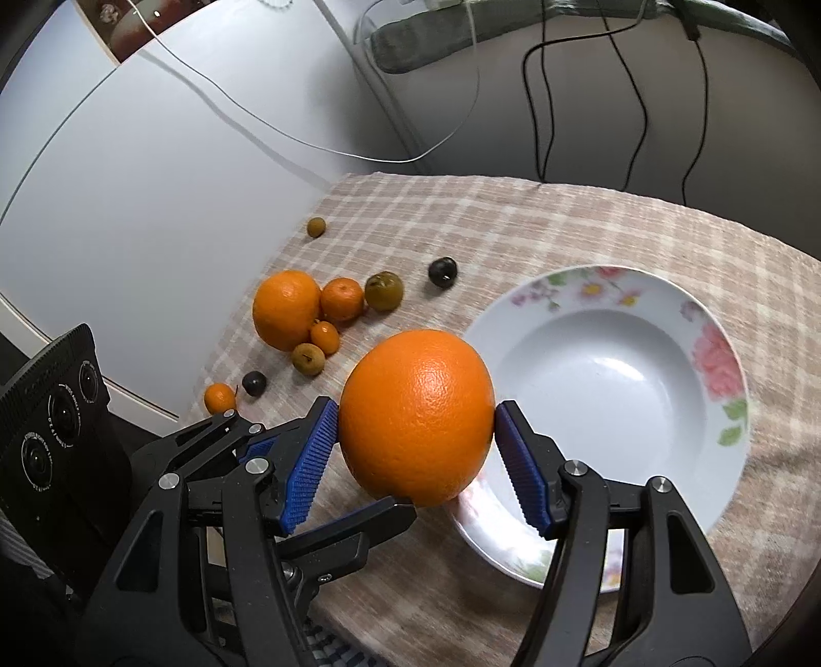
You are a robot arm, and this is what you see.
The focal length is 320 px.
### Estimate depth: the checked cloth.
Approx. 10.2in

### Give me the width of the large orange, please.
Approx. 2.3in

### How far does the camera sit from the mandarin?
Approx. 10.5in

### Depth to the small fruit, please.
Approx. 15.4in

